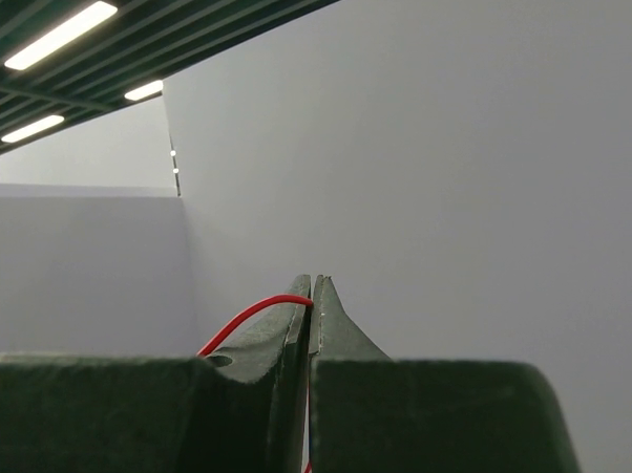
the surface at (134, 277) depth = 101.3 cm
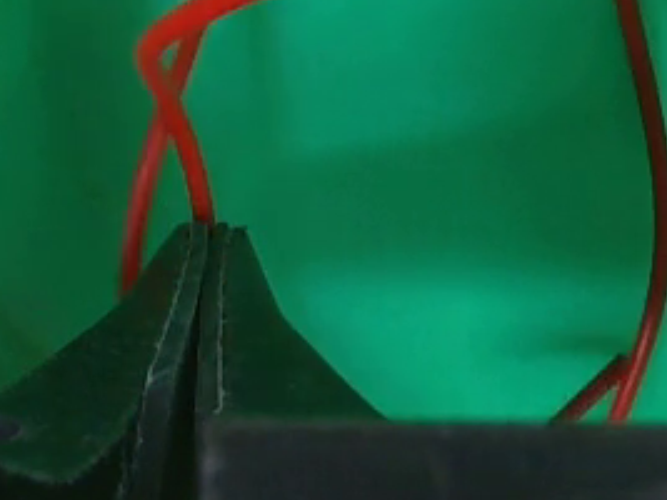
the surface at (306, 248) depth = 17.5 cm
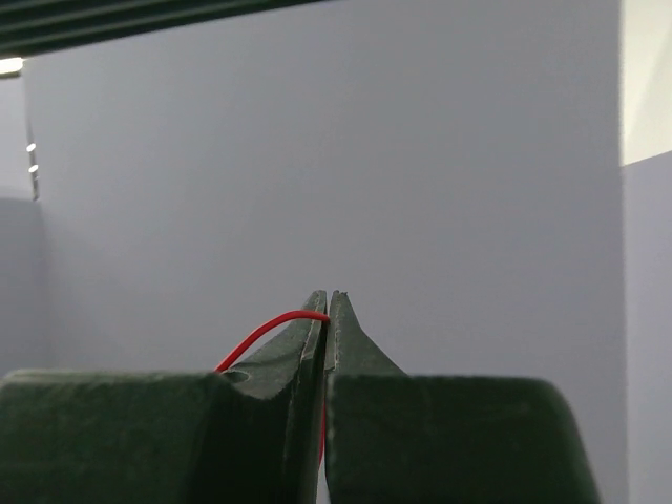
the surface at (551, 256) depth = 66.7 cm
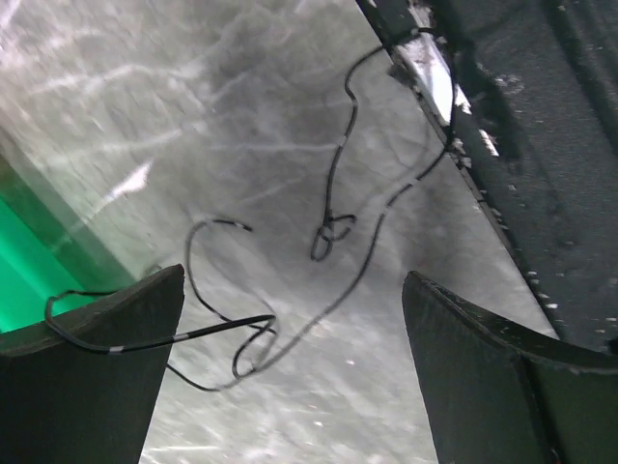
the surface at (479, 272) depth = 14.4 cm
